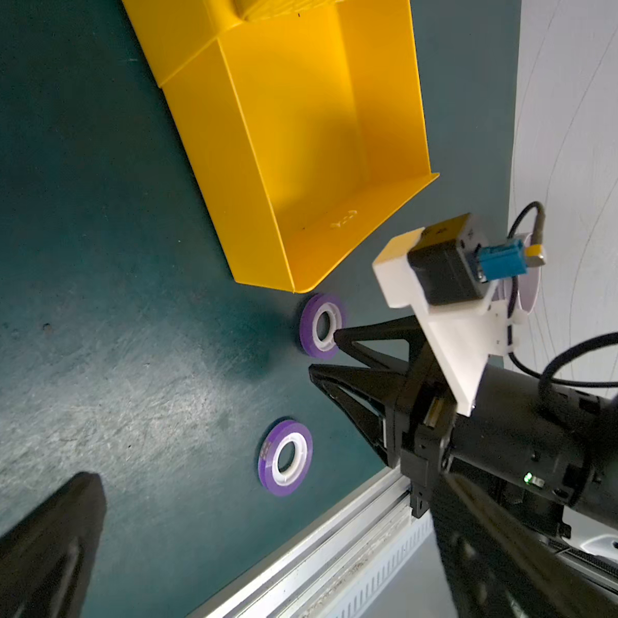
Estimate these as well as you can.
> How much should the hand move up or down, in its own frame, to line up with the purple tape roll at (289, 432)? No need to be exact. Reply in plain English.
In the gripper's own frame, the vertical correction needed to align with the purple tape roll at (289, 432) is 122 mm down.
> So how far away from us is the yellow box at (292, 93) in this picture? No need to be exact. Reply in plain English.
The range from the camera to the yellow box at (292, 93) is 248 mm.
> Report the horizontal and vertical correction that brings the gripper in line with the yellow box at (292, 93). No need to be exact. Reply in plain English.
To face the yellow box at (292, 93) head-on, the hand should translate 16 mm right and 100 mm up.
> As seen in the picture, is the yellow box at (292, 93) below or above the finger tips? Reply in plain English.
In the picture, the yellow box at (292, 93) is above the finger tips.
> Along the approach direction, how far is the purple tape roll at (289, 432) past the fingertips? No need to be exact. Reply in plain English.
The remaining forward travel before the fingers are even with the purple tape roll at (289, 432) is 137 mm.
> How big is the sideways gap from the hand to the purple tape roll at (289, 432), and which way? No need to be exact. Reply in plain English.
The side-to-side move that centers the gripper on the purple tape roll at (289, 432) is 15 mm right.
